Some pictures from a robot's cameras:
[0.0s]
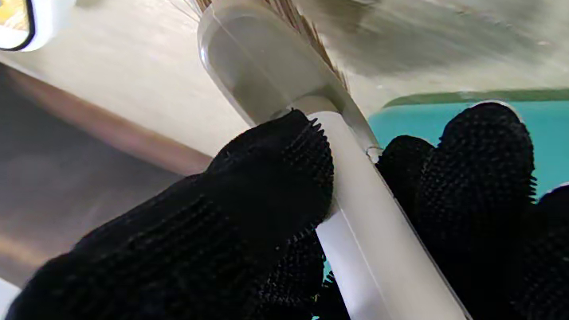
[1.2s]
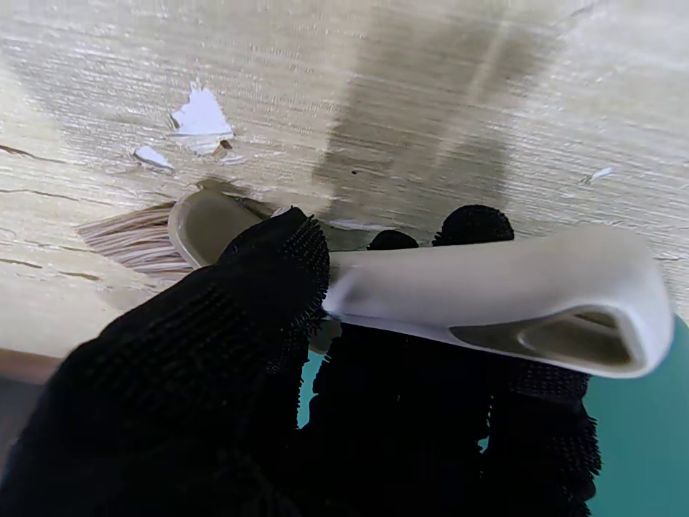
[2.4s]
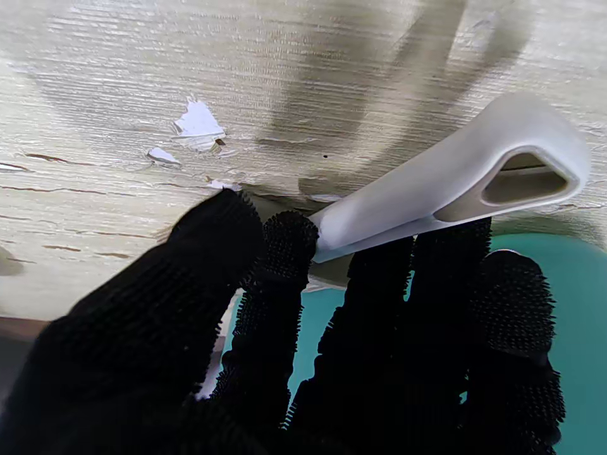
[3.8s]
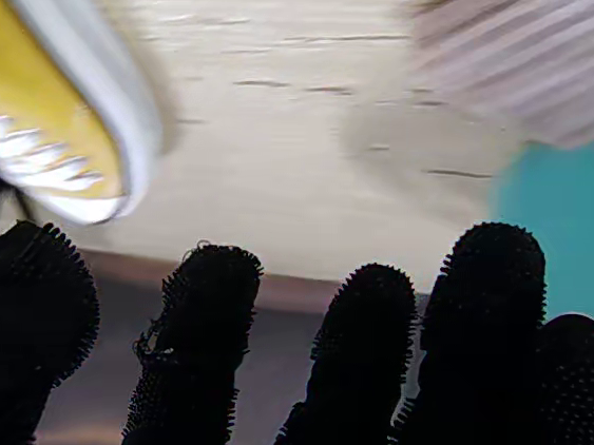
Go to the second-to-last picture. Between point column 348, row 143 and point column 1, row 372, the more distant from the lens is point column 1, row 372.
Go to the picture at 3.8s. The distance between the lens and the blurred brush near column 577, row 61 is 21 cm.
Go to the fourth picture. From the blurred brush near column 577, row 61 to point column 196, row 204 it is 29 cm.
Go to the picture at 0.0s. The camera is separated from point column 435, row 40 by 16 cm.
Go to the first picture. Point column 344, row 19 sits 18 cm from the camera.
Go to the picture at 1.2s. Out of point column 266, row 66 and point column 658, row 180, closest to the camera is point column 266, row 66.
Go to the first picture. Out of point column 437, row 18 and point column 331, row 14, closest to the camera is point column 437, row 18.
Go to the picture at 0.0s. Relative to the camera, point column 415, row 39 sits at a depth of 17 cm.
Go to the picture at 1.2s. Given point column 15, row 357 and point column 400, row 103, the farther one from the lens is point column 15, row 357.
